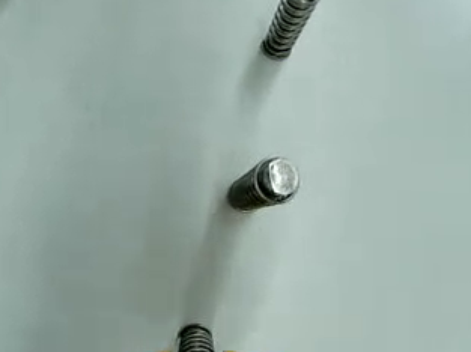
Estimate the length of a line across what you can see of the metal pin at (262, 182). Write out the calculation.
Real span ≈ 1.3 cm
Endpoints: (258, 164), (267, 205)
Span in the image = √((267 - 258)² + (205 - 164)²) = 42 px
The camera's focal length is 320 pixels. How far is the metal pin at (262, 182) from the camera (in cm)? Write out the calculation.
Distance = focal length × real span / span in the image = 320 × 1.3 / 42 = 9.9 cm
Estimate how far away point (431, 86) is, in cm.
16.6
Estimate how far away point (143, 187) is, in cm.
15.0
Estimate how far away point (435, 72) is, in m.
0.167
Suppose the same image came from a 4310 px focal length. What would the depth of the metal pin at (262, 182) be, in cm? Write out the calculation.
Distance = focal length × real span / span in the image = 4310 × 1.3 / 42 = 133.4 cm
